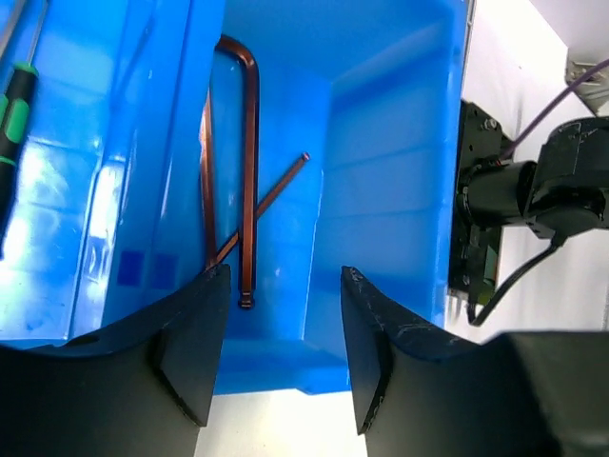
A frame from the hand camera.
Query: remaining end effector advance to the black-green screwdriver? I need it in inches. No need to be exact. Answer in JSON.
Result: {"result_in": 3}
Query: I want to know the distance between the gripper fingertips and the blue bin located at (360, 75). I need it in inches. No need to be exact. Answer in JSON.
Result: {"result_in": 7}
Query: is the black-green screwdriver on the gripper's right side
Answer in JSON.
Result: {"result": false}
